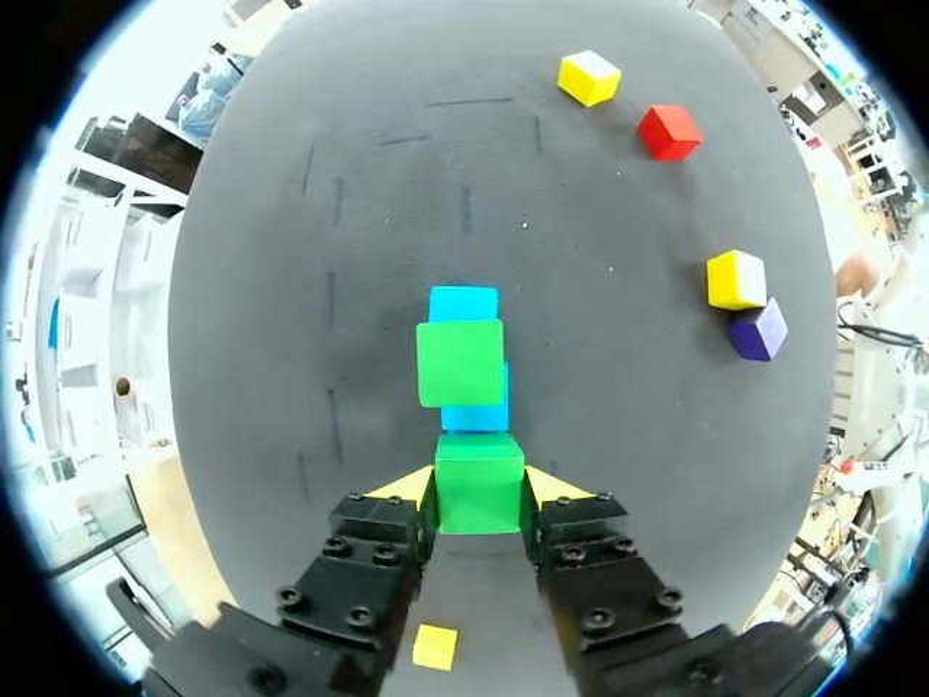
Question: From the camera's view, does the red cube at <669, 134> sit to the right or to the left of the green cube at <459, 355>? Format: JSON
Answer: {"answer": "right"}

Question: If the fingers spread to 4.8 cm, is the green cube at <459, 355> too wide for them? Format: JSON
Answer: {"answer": false}

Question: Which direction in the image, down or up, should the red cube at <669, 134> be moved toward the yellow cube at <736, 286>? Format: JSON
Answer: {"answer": "down"}

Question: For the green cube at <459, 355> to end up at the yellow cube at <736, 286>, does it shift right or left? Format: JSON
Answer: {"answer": "right"}

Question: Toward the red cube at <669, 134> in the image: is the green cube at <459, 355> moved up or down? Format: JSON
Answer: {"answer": "up"}

